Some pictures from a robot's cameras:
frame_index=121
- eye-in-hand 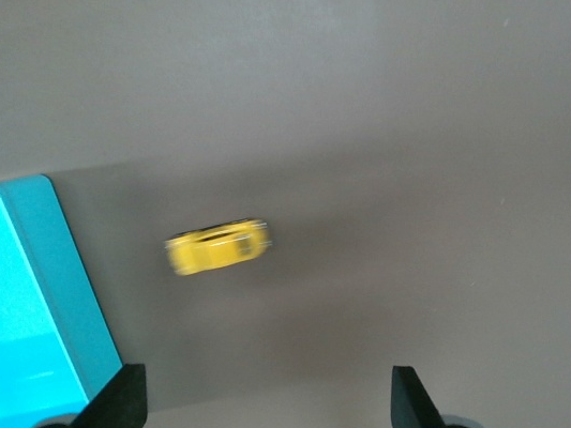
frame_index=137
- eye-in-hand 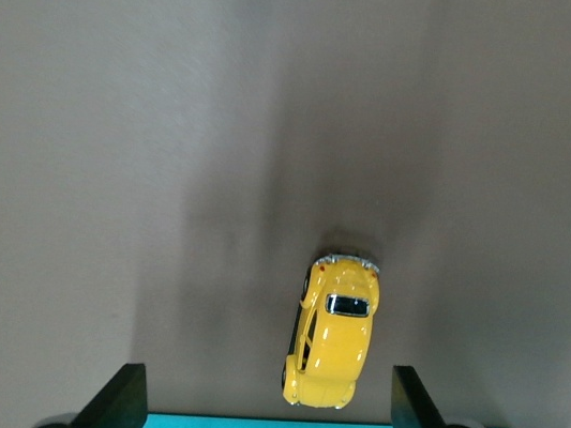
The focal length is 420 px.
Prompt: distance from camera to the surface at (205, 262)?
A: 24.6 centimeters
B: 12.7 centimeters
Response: A

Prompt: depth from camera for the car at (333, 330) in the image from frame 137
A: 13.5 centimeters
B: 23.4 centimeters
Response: B

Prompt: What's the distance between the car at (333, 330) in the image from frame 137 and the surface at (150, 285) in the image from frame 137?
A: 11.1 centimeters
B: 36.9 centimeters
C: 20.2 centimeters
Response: A

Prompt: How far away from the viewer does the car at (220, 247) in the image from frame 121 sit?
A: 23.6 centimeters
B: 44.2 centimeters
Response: B

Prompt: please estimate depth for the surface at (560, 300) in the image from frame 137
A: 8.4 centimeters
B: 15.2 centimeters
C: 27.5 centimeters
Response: C

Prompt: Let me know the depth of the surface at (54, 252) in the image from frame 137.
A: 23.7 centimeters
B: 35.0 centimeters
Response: A

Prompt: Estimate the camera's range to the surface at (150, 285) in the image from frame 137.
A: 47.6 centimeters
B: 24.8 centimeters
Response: B

